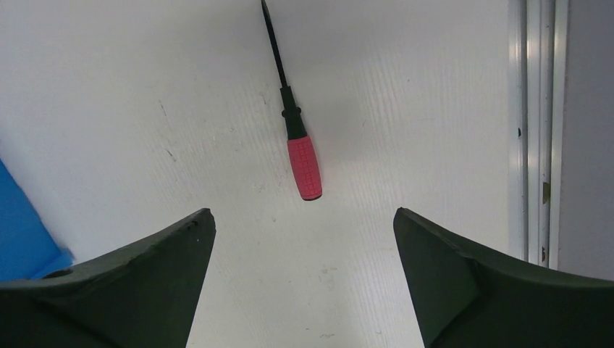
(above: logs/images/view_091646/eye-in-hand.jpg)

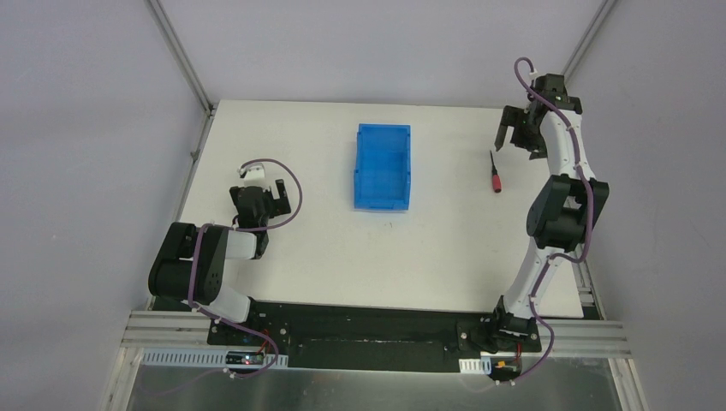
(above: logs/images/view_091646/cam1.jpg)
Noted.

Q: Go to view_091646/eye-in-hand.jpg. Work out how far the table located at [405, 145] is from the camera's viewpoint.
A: 26.9 cm.
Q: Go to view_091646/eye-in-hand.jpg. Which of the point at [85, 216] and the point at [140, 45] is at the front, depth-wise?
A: The point at [140, 45].
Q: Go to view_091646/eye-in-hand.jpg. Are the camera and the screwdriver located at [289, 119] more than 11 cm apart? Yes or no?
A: Yes.
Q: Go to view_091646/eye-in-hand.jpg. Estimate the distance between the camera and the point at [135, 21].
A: 24.0 cm.
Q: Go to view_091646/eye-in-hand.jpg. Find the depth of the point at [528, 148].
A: 28.3 cm.
